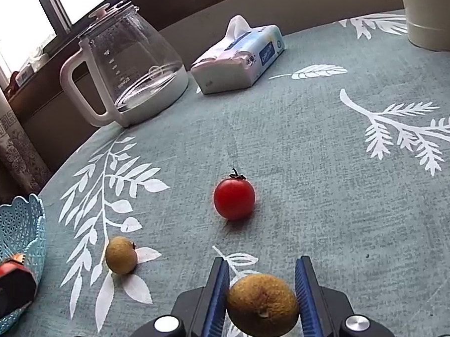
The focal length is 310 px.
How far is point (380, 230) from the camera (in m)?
0.163
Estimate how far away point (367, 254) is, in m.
0.155
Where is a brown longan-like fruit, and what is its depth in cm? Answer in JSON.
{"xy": [262, 305], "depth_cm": 10.6}
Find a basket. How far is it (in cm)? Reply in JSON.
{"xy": [16, 231], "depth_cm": 30.4}
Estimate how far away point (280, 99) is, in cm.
31.4
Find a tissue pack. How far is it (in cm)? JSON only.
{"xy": [237, 59], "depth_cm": 36.8}
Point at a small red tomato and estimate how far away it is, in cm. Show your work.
Position in the image: (234, 198)
Edges: (219, 182), (251, 215)
Apparent size = √((251 - 219)² + (215 - 182)²) = 46 px
Real size ≈ 3.1 cm
Depth = focal length · real size / apparent size = 310 · 3.1 / 46 = 20.9 cm
